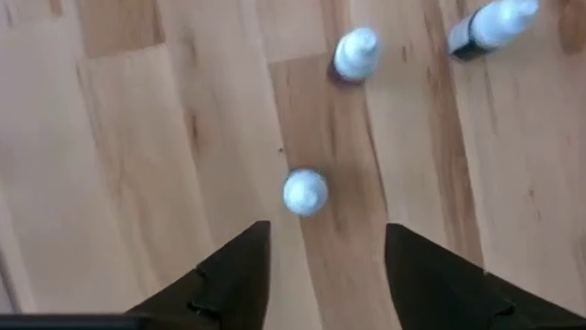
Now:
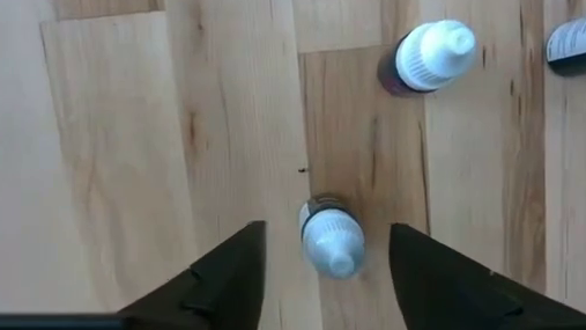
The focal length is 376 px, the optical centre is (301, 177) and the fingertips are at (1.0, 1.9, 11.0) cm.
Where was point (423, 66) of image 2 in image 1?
[350, 62]
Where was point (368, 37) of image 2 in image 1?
[318, 46]
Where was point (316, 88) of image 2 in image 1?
[283, 88]
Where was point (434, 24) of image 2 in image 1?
[353, 33]
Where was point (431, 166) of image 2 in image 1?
[376, 138]
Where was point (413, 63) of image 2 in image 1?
[344, 63]
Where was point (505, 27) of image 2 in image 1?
[416, 29]
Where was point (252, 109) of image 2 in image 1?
[238, 108]
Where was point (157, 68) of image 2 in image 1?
[164, 87]
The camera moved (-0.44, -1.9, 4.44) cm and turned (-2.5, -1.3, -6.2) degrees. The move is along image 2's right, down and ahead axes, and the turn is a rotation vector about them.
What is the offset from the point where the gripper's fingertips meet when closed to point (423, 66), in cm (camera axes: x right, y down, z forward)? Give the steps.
In image 1: (350, 62)
Lens distortion: small
With the camera's turn undone = (350, 62) rotated by (2.5, 1.3, 6.2) degrees = (373, 50)
Shift in x = 373 - 423 = -50 px
Pixels from centre = 373 - 301 = 72 px
Depth = (focal length × move right - pixels from centre × move ahead) / shift = (376 × (-0.44) - 72 × 4.44) / (-50) = (-165.44 - 319.68) / (-50) = -485.12 / (-50) = 9.7 cm
Right of the camera = (x - centre x) × depth / focal length = (423 - 301) × 9.7 / 376 = 3.1 cm
Down from the camera = (y - centre y) × depth / focal length = (66 - 177) × 9.7 / 376 = -2.9 cm
Offset = (right, down, depth) - fingertips = (3.1, -2.9, 9.7) - (1.0, 1.9, 11.0) = (2.1, -4.8, -1.3) cm
Between the fingers? no
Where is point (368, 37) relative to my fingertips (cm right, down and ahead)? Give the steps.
In image 1: (318, 46)
Lens distortion: small
With the camera's turn undone = (318, 46) rotated by (2.5, 1.3, 6.2) degrees = (342, 30)
Shift in x = 342 - 368 = -26 px
Pixels from centre = 342 - 301 = 41 px
Depth = (focal length × move right - pixels from centre × move ahead) / shift = (376 × (-0.44) - 41 × 4.44) / (-26) = (-165.44 - 182.04) / (-26) = -347.48 / (-26) = 13.4 cm
Right of the camera = (x - centre x) × depth / focal length = (368 - 301) × 13.4 / 376 = 2.4 cm
Down from the camera = (y - centre y) × depth / focal length = (37 - 177) × 13.4 / 376 = -5.0 cm
Offset = (right, down, depth) - fingertips = (2.4, -5.0, 13.4) - (1.0, 1.9, 11.0) = (1.4, -6.9, 2.4) cm
Between the fingers? no
